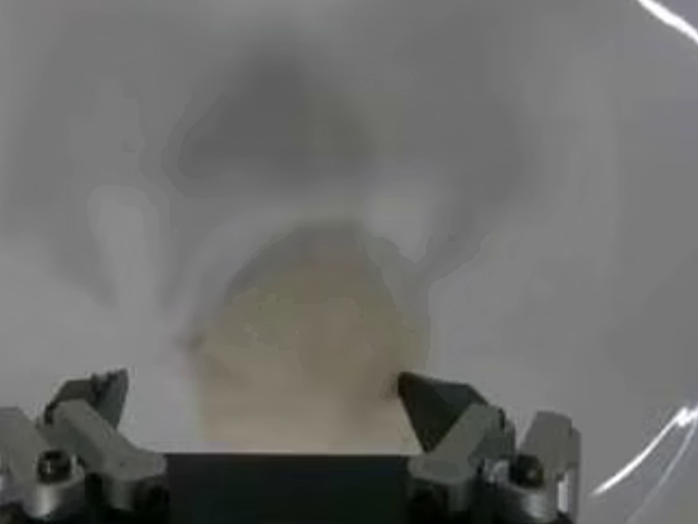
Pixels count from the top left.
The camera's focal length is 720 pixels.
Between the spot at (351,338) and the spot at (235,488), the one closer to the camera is the spot at (235,488).
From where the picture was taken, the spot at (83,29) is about 244 mm away.
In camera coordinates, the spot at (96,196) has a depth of 253 mm.
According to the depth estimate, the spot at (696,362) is 314 mm from the camera.
